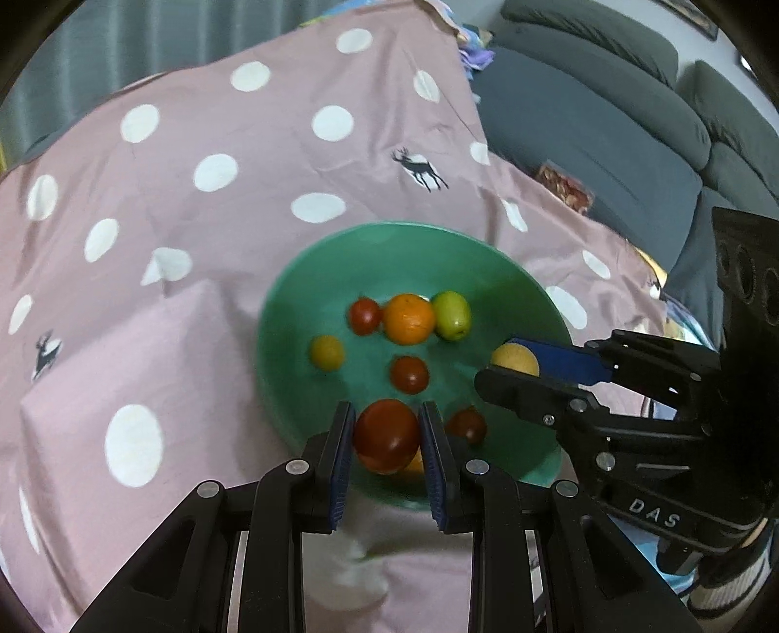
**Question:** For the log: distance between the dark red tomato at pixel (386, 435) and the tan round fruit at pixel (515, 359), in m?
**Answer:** approx. 0.069 meters

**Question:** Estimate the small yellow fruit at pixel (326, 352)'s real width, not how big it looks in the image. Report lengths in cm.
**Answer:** approx. 2.8 centimeters

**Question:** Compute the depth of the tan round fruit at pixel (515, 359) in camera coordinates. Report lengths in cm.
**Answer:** approx. 12.9 centimeters

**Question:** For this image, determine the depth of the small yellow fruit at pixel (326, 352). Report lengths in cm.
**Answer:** approx. 22.1 centimeters

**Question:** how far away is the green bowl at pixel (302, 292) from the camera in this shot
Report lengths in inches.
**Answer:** approx. 8.1 inches

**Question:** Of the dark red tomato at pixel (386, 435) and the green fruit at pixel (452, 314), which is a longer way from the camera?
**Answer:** the green fruit

